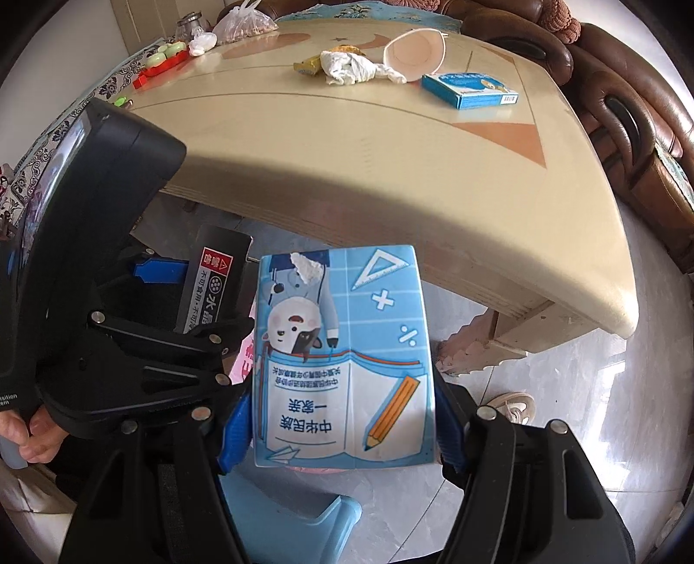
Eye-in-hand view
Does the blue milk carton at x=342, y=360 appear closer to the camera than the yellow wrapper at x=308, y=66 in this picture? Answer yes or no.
Yes.
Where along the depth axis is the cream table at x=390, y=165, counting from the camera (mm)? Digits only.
172
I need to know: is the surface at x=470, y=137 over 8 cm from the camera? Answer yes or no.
Yes.
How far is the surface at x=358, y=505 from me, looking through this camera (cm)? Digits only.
43.9
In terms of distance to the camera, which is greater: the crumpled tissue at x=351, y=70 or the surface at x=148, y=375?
crumpled tissue at x=351, y=70
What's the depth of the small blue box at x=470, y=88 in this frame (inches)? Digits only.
7.7
